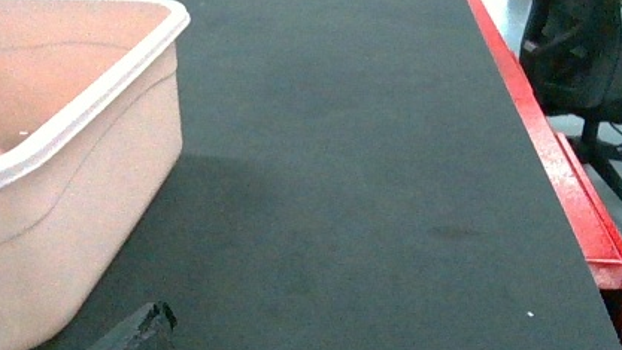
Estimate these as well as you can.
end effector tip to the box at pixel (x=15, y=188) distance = 26.9 cm
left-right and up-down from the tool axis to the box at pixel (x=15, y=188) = left: 18.2 cm and down: 8.0 cm
